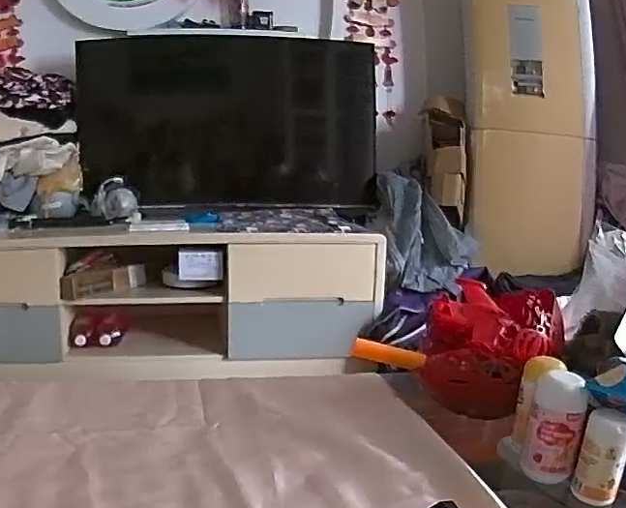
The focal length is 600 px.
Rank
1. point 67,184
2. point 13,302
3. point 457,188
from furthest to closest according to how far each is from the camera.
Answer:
point 457,188 → point 67,184 → point 13,302

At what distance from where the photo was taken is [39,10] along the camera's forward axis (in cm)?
197.5

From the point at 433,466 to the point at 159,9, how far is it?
2017mm

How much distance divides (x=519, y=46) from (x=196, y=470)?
1.913m

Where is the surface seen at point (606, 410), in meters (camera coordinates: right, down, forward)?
(0.291, 0.135, 0.515)

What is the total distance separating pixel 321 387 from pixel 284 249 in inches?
40.47

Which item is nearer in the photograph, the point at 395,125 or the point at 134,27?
the point at 134,27

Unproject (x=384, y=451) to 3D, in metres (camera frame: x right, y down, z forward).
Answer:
(0.079, 0.197, 0.587)

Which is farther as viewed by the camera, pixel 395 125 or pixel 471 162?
pixel 395 125

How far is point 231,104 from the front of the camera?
2.071 metres

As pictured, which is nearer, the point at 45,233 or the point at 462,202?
the point at 45,233

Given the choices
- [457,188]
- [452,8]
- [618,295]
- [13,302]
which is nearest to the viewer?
[618,295]

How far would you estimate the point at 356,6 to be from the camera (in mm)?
2251

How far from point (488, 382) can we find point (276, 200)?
156.1cm

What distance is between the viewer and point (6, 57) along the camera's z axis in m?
1.964

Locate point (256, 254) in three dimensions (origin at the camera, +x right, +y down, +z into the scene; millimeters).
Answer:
(-164, 0, 1750)

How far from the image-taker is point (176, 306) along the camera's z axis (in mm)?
1873

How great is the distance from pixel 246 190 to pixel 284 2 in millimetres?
780

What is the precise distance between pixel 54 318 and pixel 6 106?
79.0cm

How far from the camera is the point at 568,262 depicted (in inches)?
76.90

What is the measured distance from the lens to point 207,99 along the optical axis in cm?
204.6

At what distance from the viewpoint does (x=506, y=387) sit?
2.094 ft

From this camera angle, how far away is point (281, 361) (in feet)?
5.922
